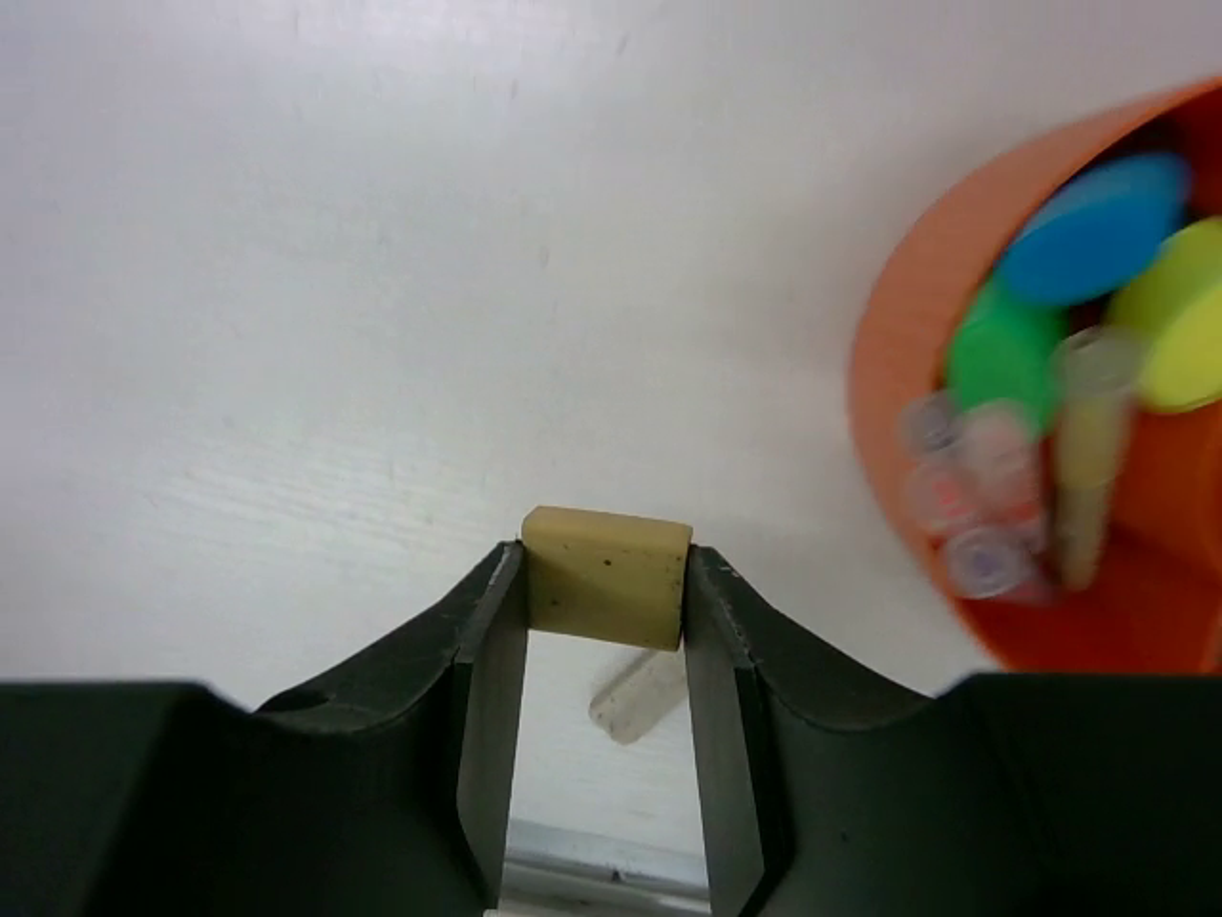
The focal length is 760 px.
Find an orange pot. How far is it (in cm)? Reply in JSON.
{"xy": [1152, 612], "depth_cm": 18.3}
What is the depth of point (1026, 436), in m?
0.13
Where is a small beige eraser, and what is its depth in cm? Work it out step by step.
Location: (604, 572)
Opposite edges: (593, 637), (609, 514)
Size in pixels = sqrt((609 - 593)**2 + (637 - 514)**2) = 124 px
Physical size ~ 2.3 cm
Distance = focal length * physical size / size in pixels = 760 * 2.3 / 124 = 14.1 cm
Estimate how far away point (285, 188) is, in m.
0.25
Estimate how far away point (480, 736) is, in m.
0.10
